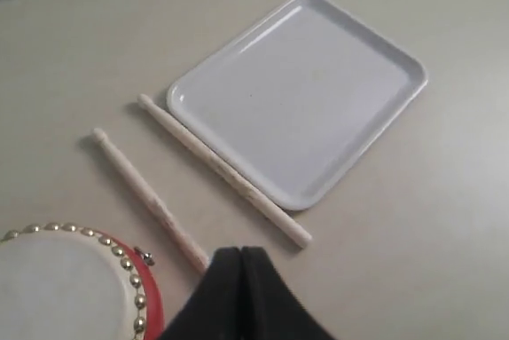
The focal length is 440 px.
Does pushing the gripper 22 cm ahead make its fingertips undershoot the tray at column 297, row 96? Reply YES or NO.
YES
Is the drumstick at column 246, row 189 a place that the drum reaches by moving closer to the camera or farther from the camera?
farther
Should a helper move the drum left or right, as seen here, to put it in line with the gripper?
right
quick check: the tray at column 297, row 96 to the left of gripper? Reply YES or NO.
NO
